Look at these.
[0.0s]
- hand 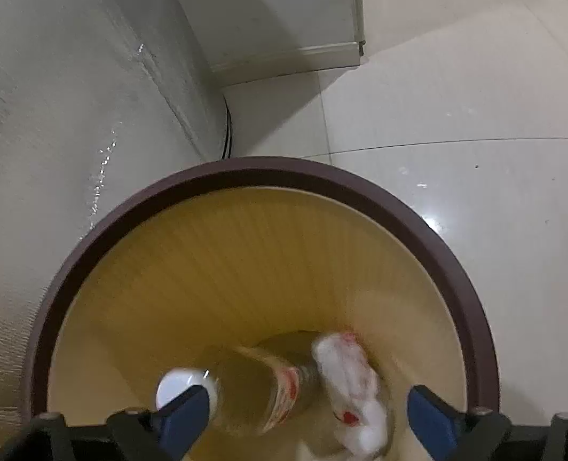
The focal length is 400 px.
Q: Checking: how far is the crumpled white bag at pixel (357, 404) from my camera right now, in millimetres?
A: 346
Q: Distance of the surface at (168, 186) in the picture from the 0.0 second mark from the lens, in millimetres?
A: 233
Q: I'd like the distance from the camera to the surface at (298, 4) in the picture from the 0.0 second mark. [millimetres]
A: 838
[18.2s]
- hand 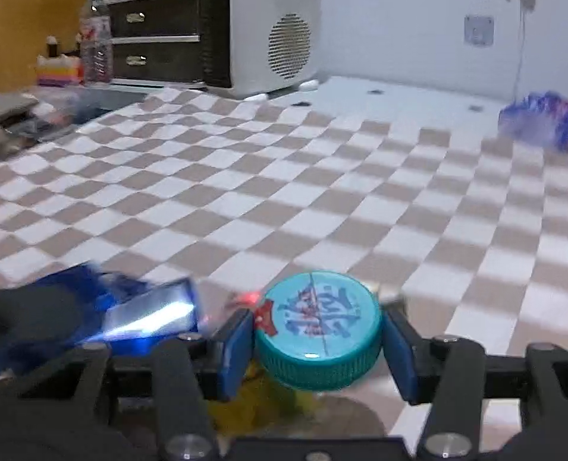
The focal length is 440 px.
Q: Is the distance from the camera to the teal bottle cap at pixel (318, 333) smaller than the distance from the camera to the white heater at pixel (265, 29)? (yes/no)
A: yes
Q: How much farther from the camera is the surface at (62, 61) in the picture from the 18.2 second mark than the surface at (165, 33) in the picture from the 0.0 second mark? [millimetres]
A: 284
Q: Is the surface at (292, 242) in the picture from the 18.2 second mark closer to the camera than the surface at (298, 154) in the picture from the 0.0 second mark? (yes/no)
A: yes
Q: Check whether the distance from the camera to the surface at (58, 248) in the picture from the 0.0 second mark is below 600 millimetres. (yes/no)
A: yes
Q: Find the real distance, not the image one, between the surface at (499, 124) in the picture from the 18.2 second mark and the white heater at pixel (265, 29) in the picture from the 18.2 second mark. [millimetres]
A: 376
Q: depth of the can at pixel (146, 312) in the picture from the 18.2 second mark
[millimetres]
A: 186
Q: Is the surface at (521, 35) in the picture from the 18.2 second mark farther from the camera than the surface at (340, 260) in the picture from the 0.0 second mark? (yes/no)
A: yes
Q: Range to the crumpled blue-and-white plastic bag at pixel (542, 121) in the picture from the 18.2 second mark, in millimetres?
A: 463
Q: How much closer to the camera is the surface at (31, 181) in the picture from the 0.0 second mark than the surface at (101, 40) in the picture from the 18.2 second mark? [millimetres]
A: 506
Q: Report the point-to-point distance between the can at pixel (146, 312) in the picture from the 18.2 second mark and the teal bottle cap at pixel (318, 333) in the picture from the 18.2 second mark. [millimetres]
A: 94
